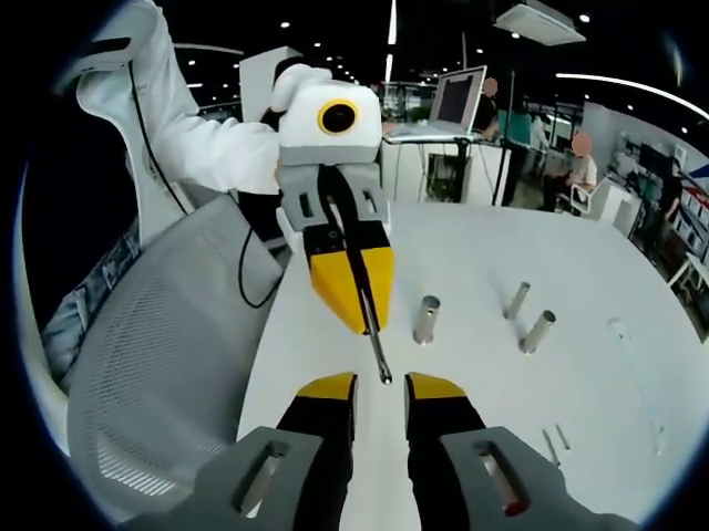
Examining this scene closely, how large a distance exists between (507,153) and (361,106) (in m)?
2.08

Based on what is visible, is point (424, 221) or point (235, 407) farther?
point (424, 221)

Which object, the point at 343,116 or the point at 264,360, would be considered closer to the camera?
the point at 343,116

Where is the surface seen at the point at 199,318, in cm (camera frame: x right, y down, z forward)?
(-21.5, 6.1, 23.7)

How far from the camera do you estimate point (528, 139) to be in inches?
47.56

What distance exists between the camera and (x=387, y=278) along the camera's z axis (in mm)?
136

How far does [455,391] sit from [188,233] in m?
0.33

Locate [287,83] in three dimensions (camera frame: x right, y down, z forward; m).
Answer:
(-0.058, -0.134, 0.120)

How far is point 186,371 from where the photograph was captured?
0.20 metres

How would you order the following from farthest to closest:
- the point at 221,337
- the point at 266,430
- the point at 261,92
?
the point at 261,92, the point at 221,337, the point at 266,430

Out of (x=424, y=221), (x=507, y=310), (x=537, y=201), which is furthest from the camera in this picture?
(x=537, y=201)

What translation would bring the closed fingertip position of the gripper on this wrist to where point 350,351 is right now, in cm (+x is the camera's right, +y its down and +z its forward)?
(-2.6, 3.4, 13.9)

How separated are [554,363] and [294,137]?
1.235ft

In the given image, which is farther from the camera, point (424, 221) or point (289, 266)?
point (424, 221)

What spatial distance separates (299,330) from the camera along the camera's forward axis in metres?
0.29

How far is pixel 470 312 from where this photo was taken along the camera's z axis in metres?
0.30

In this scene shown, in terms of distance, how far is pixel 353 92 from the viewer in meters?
0.12

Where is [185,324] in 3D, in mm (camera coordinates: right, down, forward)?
(-223, 66, 215)

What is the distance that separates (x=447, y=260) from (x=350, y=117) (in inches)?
12.41

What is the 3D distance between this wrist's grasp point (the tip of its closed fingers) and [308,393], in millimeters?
49

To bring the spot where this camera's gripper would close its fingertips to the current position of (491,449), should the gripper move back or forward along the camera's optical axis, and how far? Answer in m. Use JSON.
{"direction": "back", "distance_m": 0.078}

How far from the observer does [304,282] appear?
1.181ft

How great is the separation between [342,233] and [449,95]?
0.82 metres

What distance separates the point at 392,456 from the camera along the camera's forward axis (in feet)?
0.55

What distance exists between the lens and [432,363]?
0.812ft

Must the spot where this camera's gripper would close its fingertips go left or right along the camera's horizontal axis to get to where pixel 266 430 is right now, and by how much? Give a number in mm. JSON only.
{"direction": "left", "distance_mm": 38}

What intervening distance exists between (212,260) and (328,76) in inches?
10.46
